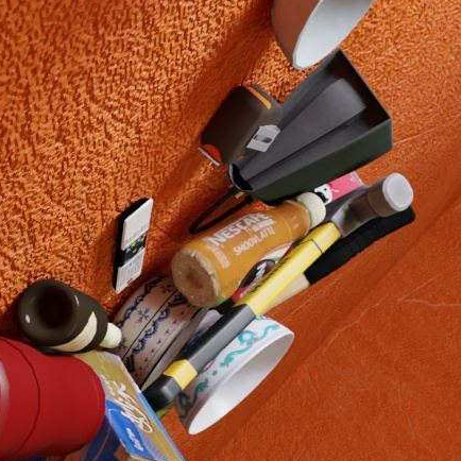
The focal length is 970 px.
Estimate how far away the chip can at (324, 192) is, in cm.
107.7
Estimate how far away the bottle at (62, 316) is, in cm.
74.8
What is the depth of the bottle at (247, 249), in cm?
87.3
